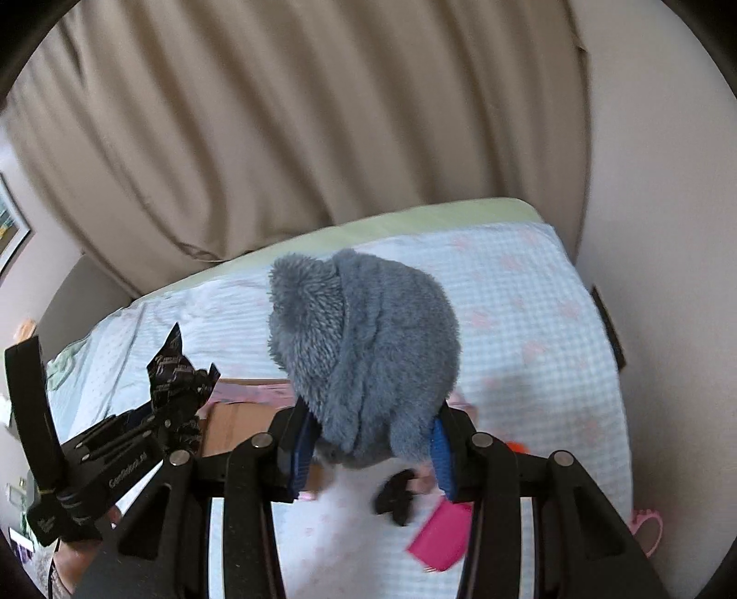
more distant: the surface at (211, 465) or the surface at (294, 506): the surface at (294, 506)
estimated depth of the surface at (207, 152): 64 centimetres
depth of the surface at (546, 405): 34 centimetres
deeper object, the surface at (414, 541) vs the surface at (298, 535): the surface at (298, 535)
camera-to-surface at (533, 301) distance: 45 centimetres
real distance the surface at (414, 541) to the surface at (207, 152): 101 centimetres
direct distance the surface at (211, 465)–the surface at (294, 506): 41 centimetres
